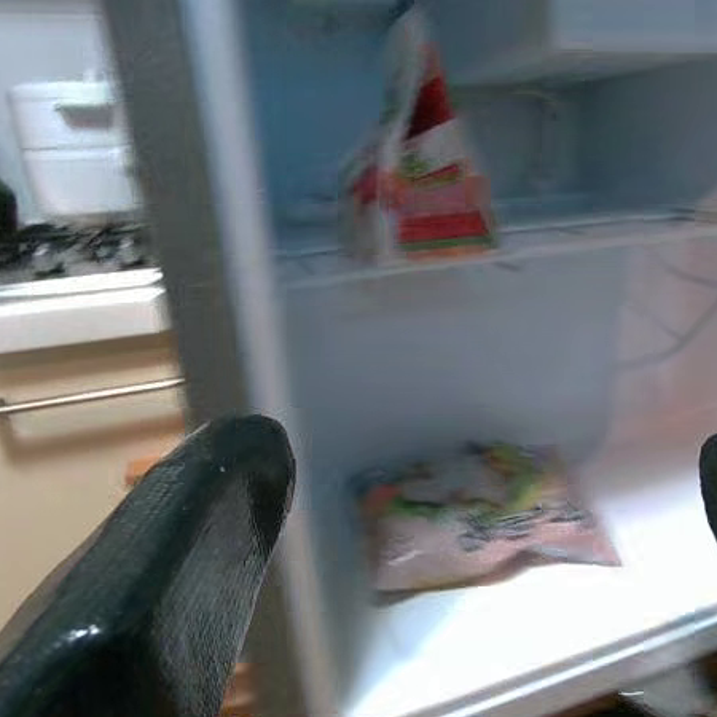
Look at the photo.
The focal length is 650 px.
Find the distance between the flat packet located at 480,510 and the camera. Reply in plain English. Its depth is about 16 inches.
What's the minimum gripper opening that fits around the flat packet located at 480,510? Reply in plain English. I'd say 6 inches.
Depth of the red packet located at 416,152 from the viewer? Reply in plain English. 13 inches.
